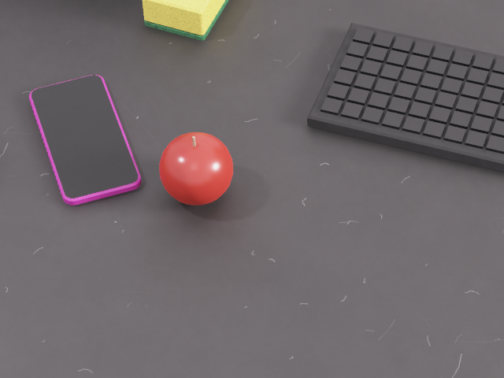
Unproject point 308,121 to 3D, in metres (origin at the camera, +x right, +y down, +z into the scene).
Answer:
(0.050, -0.060, 1.635)

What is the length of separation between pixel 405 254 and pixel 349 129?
0.144 metres

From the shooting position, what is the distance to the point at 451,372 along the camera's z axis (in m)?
1.456

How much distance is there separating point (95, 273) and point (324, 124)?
253 millimetres

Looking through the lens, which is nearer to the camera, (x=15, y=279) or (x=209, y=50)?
(x=15, y=279)

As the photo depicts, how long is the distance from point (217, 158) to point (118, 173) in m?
0.102

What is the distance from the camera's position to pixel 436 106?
5.343 feet

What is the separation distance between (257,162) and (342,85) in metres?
0.111

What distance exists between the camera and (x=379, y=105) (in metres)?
1.632

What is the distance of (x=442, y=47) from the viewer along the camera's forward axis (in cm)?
167.8

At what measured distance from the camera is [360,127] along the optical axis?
1619 millimetres

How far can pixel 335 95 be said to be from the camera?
1642 mm

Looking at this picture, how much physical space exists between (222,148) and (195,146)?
0.025 m

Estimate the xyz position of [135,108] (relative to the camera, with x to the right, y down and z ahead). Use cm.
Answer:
(-10.7, -7.4, 166.4)

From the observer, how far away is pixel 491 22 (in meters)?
1.723

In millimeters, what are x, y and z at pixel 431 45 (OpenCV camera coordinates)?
(166, -132, 1681)

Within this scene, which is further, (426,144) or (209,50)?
(209,50)

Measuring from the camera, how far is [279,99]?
1.665 meters

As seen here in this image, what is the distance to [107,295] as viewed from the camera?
1.520 m

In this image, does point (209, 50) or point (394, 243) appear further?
point (209, 50)

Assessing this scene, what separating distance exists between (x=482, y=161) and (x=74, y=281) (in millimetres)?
370
